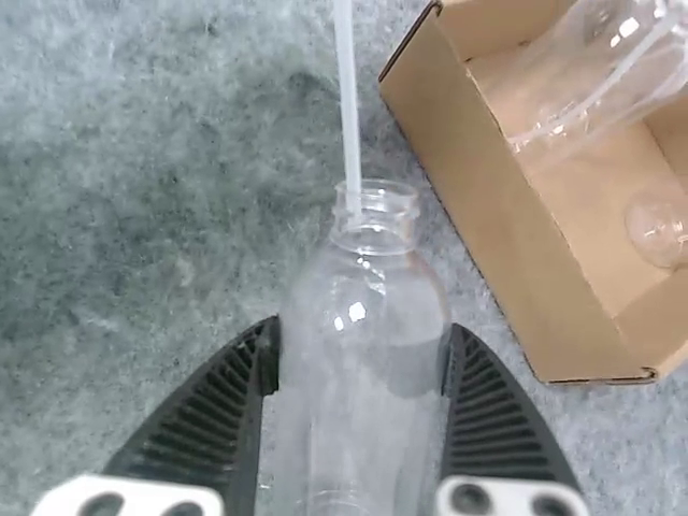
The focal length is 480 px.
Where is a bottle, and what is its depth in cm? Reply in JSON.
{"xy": [363, 316], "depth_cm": 12.5}
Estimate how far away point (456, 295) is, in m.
0.21
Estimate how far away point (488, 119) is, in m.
0.18
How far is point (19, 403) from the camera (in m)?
0.15
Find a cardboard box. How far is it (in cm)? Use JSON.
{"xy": [596, 314], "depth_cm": 17.4}
